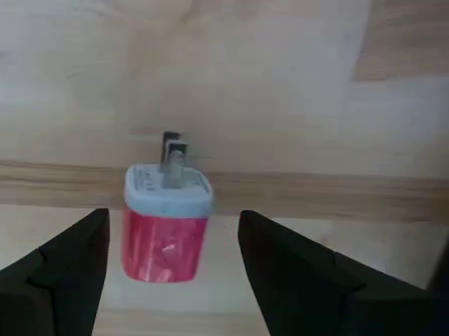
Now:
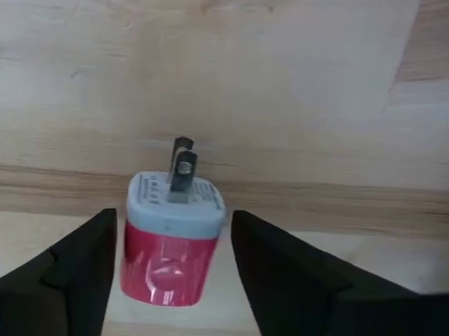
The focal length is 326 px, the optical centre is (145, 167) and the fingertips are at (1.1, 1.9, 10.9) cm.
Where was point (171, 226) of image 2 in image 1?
[166, 209]
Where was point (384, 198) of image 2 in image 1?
[348, 185]
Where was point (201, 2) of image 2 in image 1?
[182, 12]
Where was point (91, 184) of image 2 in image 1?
[87, 177]
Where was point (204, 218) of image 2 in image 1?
[196, 200]
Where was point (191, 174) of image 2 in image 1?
[182, 163]
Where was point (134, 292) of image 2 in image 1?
[134, 272]
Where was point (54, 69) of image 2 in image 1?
[52, 73]
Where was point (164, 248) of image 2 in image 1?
[161, 229]
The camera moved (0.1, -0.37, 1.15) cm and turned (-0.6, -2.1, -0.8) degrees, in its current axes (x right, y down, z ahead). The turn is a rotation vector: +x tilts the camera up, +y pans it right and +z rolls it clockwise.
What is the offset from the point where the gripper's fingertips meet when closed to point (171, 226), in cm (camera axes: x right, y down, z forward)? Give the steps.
In image 1: (166, 209)
Lens distortion: small
Without the rotation = (166, 209) rotated by (0.6, 2.1, 0.8) degrees = (177, 206)
Parallax in y = 206 - 226 = -20 px
Pixels from centre = 206 - 167 = 39 px
Depth = (focal length · move down - pixels from centre · move ahead) / parallax = (326 · (-0.37) - 39 · 1.15) / (-20) = (-120.62 - 44.85) / (-20) = -165.47 / (-20) = 8.3 cm
Right of the camera = (x - centre x) · depth / focal length = (171 - 145) · 8.3 / 326 = 0.7 cm
Down from the camera = (y - centre y) · depth / focal length = (226 - 167) · 8.3 / 326 = 1.5 cm
Offset = (right, down, depth) - fingertips = (0.7, 1.5, 8.3) - (1.1, 1.9, 10.9) = (-0.4, -0.4, -2.6) cm
If I closed now, would that point be between the fingertips? maybe
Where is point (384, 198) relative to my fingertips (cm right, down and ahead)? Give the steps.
In image 1: (348, 185)
Lens distortion: small
Without the rotation = (348, 185) rotated by (0.6, 2.1, 0.8) degrees = (365, 185)
Parallax in x = 365 - 384 = -19 px
Pixels from centre = 365 - 145 = 220 px
Depth = (focal length · move right - pixels from centre · move ahead) / parallax = (326 · 0.1 - 220 · 1.15) / (-19) = (32.6 - 253) / (-19) = -220.4 / (-19) = 11.6 cm
Right of the camera = (x - centre x) · depth / focal length = (384 - 145) · 11.6 / 326 = 8.5 cm
Down from the camera = (y - centre y) · depth / focal length = (198 - 167) · 11.6 / 326 = 1.1 cm
Offset = (right, down, depth) - fingertips = (8.5, 1.1, 11.6) - (1.1, 1.9, 10.9) = (7.4, -0.8, 0.7) cm
If I closed now, would that point be between the fingertips? no
